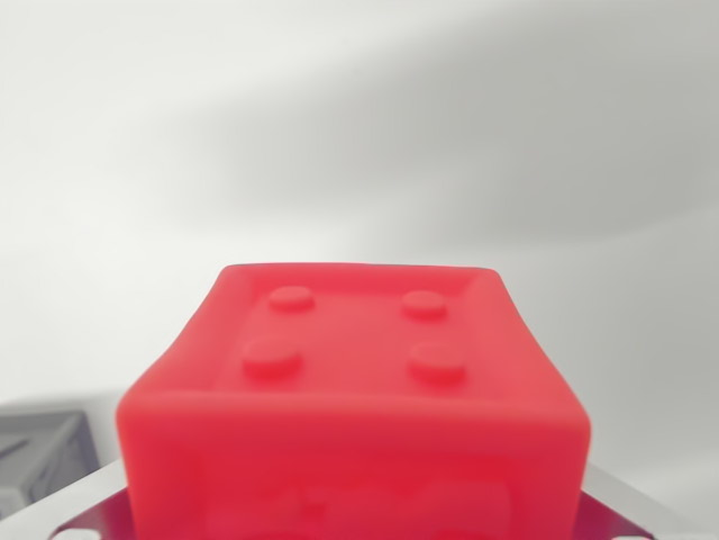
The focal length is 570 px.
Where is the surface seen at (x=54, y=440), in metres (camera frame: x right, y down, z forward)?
(-0.126, 0.068, 0.231)

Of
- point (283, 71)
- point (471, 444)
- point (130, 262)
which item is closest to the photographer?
point (471, 444)

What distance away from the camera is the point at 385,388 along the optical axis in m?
0.070

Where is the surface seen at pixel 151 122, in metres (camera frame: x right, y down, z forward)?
(-0.081, -0.056, 0.215)

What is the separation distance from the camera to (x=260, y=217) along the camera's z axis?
0.738 feet

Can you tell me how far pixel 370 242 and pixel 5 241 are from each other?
145 millimetres

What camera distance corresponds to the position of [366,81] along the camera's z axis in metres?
0.211

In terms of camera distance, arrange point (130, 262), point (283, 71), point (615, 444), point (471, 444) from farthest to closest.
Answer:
point (615, 444) > point (130, 262) > point (283, 71) > point (471, 444)

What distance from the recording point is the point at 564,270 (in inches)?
9.11

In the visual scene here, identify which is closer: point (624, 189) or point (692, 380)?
point (624, 189)

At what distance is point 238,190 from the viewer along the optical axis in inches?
8.74

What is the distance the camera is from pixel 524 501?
0.072 meters

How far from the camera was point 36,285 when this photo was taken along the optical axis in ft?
0.763

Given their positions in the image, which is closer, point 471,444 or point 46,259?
point 471,444

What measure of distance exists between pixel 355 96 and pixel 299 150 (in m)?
0.029

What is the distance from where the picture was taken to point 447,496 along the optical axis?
0.231ft

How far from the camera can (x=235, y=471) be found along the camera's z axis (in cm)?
6.9

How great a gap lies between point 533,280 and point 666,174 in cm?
6.4

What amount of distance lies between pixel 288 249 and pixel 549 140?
0.360 ft

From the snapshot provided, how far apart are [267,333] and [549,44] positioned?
17.4 cm

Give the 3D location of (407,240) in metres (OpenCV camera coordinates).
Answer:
(0.016, -0.013, 0.228)

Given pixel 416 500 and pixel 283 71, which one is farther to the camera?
pixel 283 71

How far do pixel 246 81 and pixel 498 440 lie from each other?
180mm
